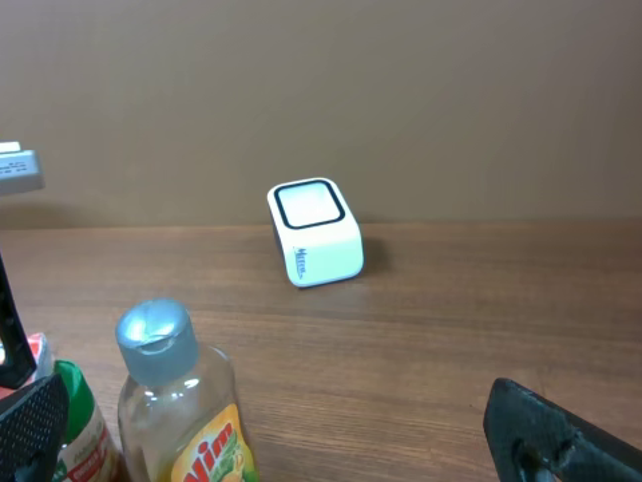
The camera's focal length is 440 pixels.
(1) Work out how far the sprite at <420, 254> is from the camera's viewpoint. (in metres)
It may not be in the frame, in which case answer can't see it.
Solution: can't see it
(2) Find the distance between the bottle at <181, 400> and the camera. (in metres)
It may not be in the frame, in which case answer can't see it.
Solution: About 0.18 metres from the camera.
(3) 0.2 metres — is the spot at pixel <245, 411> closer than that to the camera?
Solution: No.
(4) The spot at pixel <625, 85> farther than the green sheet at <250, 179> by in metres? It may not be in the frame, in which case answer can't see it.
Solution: can't see it
